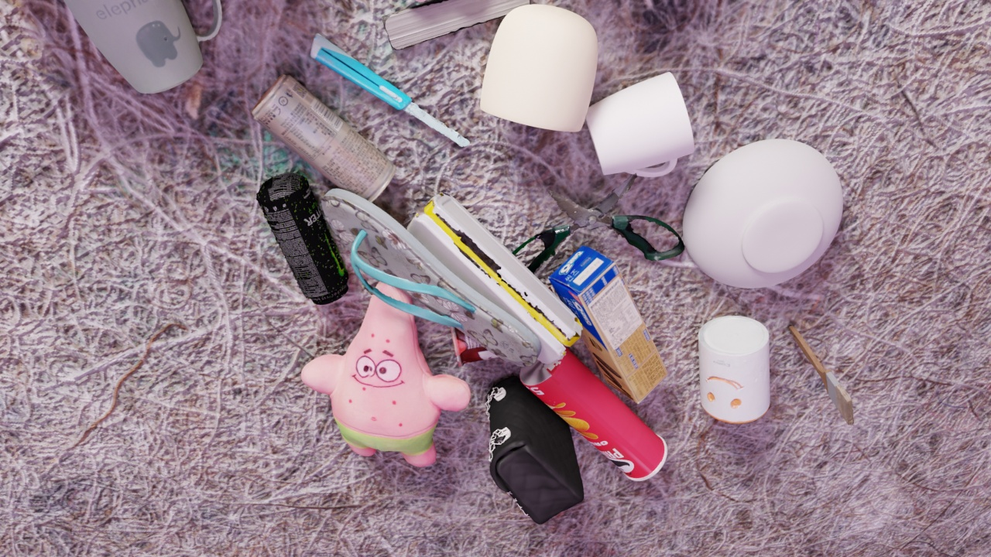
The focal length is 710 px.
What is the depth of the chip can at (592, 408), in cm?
88.3
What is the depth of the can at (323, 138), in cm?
67.9
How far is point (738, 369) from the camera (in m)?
0.821
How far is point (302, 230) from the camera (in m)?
0.702
